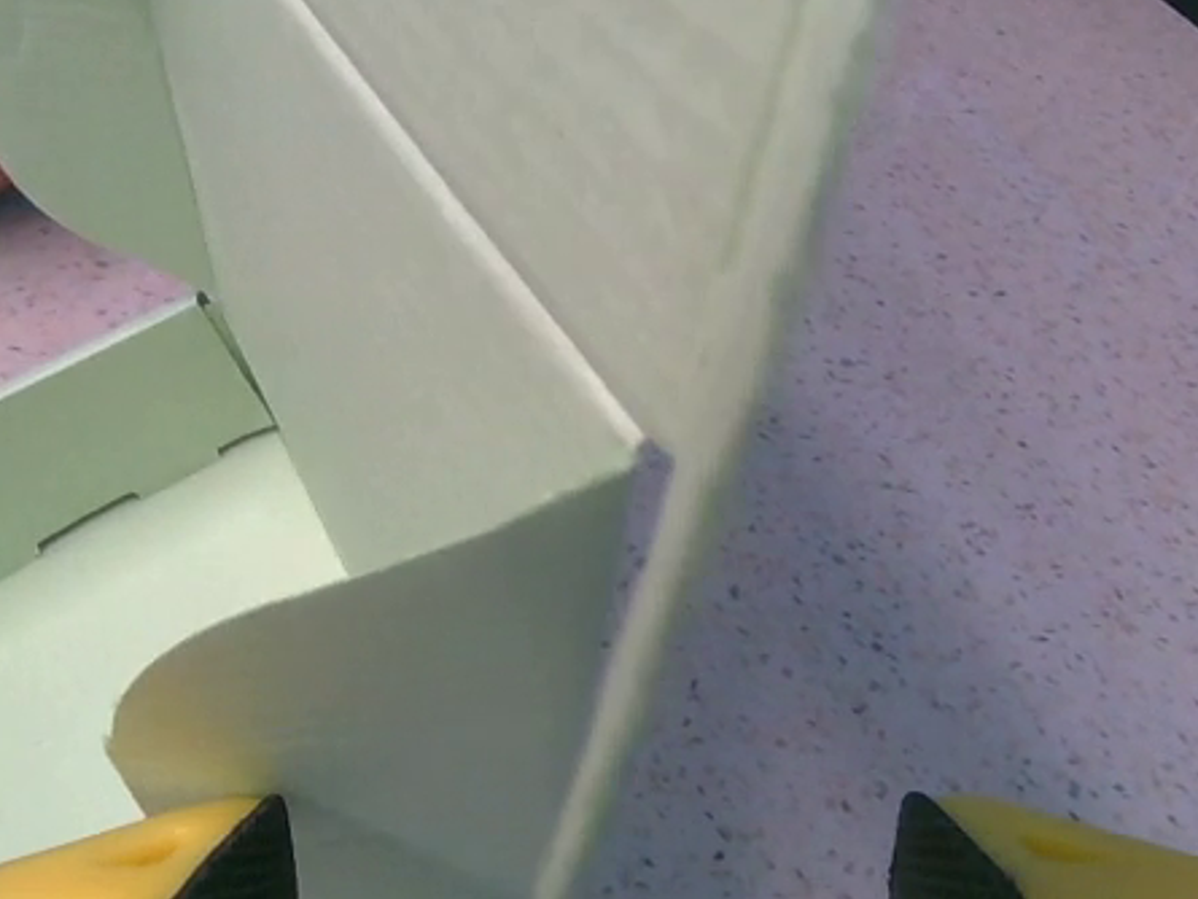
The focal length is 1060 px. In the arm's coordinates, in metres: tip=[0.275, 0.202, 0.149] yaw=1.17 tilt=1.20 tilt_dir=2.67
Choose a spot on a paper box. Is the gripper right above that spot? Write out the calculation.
Paper box: pixel (475, 95)
Where the gripper would land: (593, 848)
Error right in the image ~ -0.017 m
Error up in the image ~ 0.029 m
Image right, in the arm's axes = (cos(yaw), sin(yaw)) = (cos(1.17), sin(1.17)) = (0.390, 0.921)
Image up, in the arm's axes = (-sin(yaw), cos(yaw)) = (-0.921, 0.390)
Move = error right * image right + error up * image up = -0.017 * (0.390, 0.921) + 0.029 * (-0.921, 0.390) = (-0.033, -0.004) m
Target = tip + move = (0.275, 0.202) + (-0.033, -0.004) = (0.242, 0.198) m
Distance to move = sqrt((-0.033)**2 + (-0.004)**2) = 0.033 m
Lined up (within 0.02 m)? 0.033 >= 0.02, so no
